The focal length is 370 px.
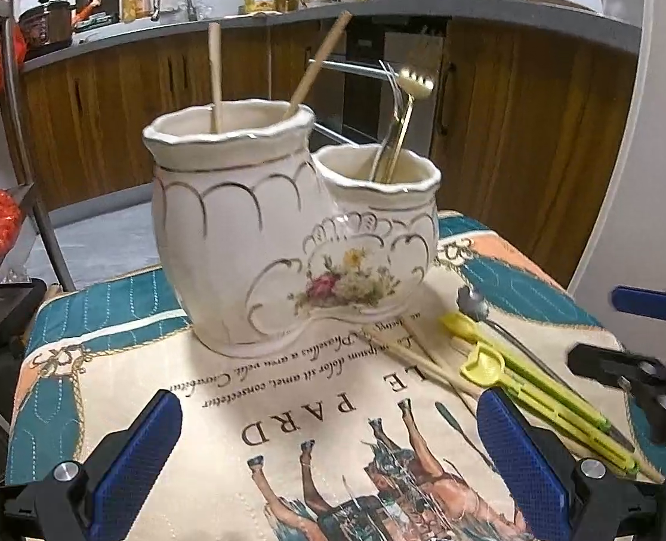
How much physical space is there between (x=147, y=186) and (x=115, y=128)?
0.319m

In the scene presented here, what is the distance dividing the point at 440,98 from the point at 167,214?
26.06 inches

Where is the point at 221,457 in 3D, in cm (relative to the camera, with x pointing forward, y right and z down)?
(15.6, -5.4, 9.0)

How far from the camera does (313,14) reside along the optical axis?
94.8cm

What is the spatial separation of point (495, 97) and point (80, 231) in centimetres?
158.7

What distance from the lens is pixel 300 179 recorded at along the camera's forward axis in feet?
0.544

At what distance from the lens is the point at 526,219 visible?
56.1 centimetres

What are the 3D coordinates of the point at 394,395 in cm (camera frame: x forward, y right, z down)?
(19.4, 3.4, 6.9)

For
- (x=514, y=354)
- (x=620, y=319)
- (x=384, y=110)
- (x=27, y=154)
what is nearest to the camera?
(x=514, y=354)

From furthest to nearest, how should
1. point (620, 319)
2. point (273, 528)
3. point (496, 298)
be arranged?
point (620, 319), point (496, 298), point (273, 528)

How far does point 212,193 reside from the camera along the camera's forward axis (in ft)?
0.482

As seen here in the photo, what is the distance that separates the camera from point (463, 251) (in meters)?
0.319

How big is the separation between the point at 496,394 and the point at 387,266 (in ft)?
0.371

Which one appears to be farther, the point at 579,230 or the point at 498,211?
the point at 498,211

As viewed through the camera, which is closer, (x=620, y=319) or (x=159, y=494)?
(x=159, y=494)

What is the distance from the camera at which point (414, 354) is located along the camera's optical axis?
0.210 meters

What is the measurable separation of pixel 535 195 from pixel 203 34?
1396mm

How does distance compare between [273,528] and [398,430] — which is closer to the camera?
[273,528]

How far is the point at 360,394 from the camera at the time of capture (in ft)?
0.637

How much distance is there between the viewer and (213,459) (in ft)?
0.507

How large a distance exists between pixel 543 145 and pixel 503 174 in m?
0.103

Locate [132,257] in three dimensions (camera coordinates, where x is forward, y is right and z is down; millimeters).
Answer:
(1178, -719, -55)

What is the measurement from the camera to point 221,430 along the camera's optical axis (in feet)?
0.554
